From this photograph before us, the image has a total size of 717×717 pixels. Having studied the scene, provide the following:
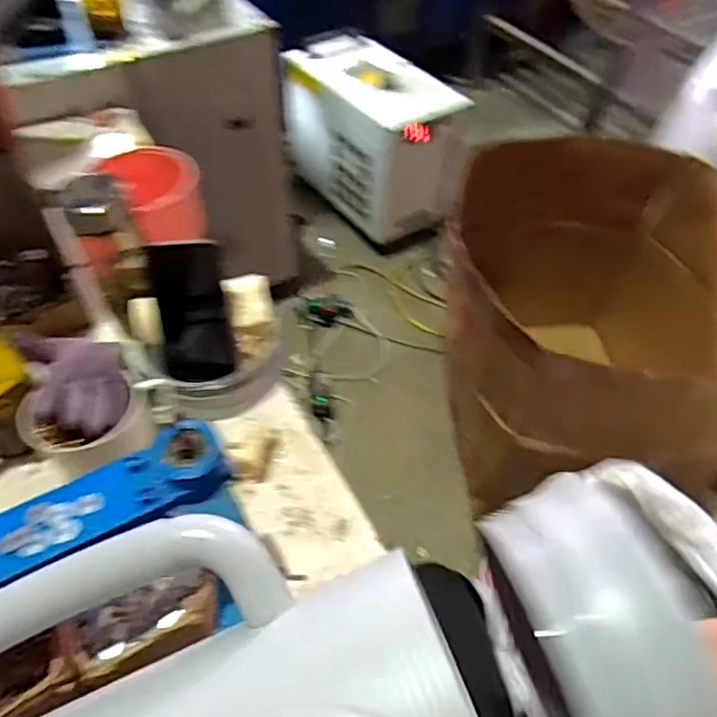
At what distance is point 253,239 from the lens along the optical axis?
1.483 m

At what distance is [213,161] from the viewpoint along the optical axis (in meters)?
1.417

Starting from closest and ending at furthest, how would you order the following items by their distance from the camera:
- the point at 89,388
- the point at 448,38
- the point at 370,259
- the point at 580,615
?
the point at 580,615 < the point at 89,388 < the point at 370,259 < the point at 448,38

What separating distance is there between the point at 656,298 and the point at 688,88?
2.467 ft

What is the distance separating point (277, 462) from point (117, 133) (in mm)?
812

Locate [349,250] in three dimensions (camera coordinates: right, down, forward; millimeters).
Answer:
(-30, -343, 1872)

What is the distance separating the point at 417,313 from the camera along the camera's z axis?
1.720 m

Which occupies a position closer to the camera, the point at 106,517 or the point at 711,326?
the point at 106,517

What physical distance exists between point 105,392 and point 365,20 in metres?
2.105

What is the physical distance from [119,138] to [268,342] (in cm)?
70.0

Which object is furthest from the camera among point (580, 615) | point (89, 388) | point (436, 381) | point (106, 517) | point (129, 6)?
point (436, 381)

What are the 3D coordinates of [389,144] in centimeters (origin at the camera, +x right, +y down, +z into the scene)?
(8.4, -58.2, 159.8)

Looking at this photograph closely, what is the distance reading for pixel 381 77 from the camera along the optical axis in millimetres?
1698

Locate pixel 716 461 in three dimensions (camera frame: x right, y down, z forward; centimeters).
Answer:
(62.6, 18.0, 102.7)

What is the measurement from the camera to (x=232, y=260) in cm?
147.3

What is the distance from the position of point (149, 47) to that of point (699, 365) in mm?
1341

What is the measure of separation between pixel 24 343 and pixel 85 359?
0.201 ft

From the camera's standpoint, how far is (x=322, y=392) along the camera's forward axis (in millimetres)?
1541

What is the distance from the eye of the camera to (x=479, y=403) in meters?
1.083

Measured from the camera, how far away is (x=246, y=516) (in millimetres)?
579

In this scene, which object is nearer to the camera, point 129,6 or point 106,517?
point 106,517

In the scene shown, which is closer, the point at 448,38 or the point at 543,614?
the point at 543,614

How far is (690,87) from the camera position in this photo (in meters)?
1.693
